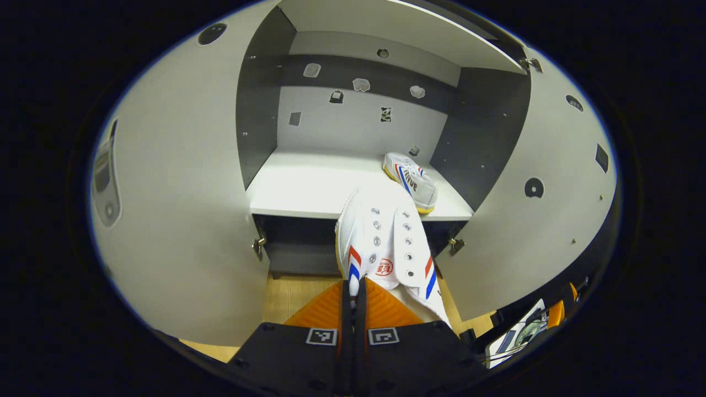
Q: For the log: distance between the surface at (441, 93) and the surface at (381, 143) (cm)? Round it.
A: around 31 cm
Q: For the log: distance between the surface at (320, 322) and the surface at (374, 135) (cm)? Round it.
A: around 58 cm
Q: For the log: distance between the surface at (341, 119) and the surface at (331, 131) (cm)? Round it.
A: around 5 cm
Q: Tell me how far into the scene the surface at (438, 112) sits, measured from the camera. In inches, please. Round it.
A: around 20 in
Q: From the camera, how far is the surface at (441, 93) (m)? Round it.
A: around 0.44 m
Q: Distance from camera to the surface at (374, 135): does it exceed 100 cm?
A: no
